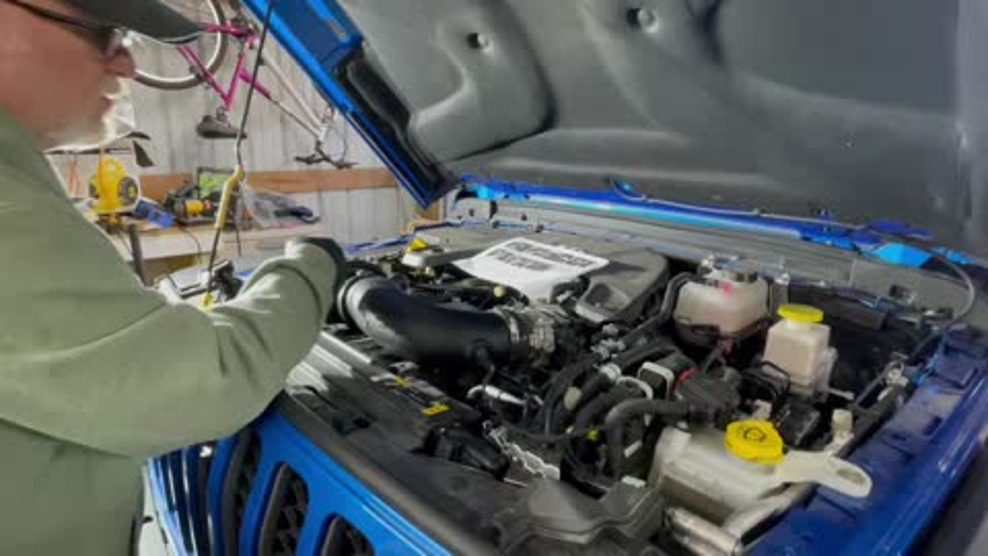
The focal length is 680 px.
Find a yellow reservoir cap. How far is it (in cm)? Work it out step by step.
Pixel: (754, 441)
Edge pixels: (727, 431), (781, 452)
Apparent size = sqrt((781 - 727)^2 + (452 - 431)^2) = 58 px
Actual size ≈ 6.8 cm
Depth = focal length * actual size / apparent size = 680 * 6.8 / 58 = 79.7 cm
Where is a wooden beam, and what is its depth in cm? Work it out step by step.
Pixel: (283, 182)
Edge pixels: (140, 184), (394, 178)
Apparent size = sqrt((394 - 140)^2 + (184 - 178)^2) = 254 px
Actual size ≈ 138.5 cm
Depth = focal length * actual size / apparent size = 680 * 138.5 / 254 = 370.8 cm
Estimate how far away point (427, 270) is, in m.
1.415
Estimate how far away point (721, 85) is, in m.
0.992
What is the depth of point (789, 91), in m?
0.957
